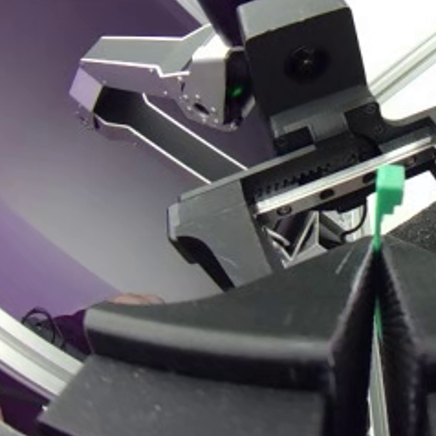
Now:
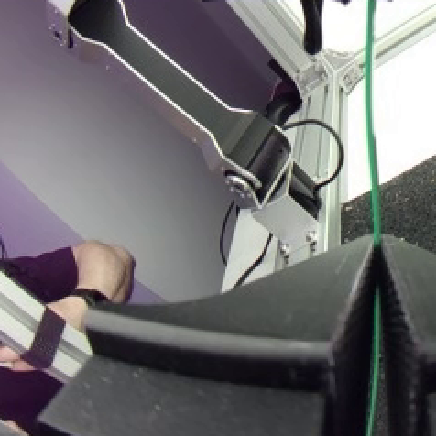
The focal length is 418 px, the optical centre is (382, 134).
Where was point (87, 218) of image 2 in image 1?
[119, 271]
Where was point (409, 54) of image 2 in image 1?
[415, 85]
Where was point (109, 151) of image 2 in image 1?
[128, 197]
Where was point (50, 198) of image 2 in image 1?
[76, 250]
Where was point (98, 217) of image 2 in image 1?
[125, 263]
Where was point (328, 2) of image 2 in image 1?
hidden
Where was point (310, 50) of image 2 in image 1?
moved
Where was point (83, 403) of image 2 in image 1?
on the gripper
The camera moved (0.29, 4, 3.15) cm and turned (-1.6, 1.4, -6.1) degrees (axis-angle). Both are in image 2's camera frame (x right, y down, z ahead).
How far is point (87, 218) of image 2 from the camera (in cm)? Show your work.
Match in image 1: (119, 271)
Lens distortion: too large to triangulate
Depth ≈ 121.7 cm
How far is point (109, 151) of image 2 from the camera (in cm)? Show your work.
Match in image 1: (128, 197)
Lens distortion: too large to triangulate
Depth ≈ 145.5 cm
